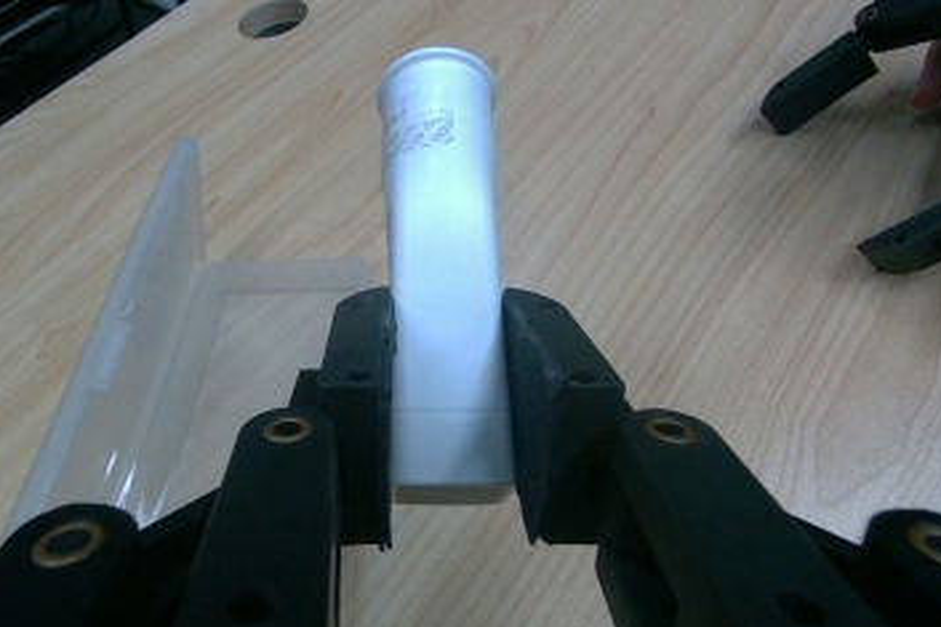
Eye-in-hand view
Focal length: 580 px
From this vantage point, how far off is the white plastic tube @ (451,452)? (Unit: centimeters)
9.1 centimeters.
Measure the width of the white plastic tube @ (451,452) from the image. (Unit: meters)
0.019 meters.
